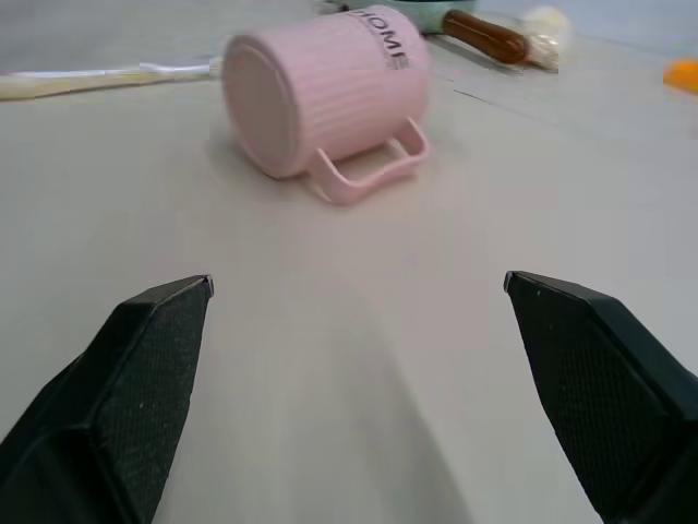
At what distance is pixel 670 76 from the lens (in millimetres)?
474

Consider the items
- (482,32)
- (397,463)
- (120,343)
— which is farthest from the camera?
(482,32)

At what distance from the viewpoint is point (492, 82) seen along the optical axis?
424 millimetres

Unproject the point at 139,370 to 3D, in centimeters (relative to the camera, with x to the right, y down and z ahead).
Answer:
(-3.1, 1.7, 6.6)

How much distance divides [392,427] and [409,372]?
23mm

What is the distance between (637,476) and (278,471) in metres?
0.095

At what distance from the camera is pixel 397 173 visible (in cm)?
24.8

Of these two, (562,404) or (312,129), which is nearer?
(562,404)

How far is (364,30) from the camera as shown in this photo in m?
0.229

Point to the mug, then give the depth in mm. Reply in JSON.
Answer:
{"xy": [322, 99], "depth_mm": 209}

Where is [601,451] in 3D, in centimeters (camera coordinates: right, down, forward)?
(4.1, 3.0, 6.7)

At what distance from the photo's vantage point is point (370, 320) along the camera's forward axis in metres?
0.175

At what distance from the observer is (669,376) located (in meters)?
0.059

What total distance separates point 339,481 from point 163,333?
80mm

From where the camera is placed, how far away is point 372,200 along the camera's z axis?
0.810 feet

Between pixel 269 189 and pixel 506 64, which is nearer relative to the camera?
pixel 269 189

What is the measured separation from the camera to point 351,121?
22.2 cm
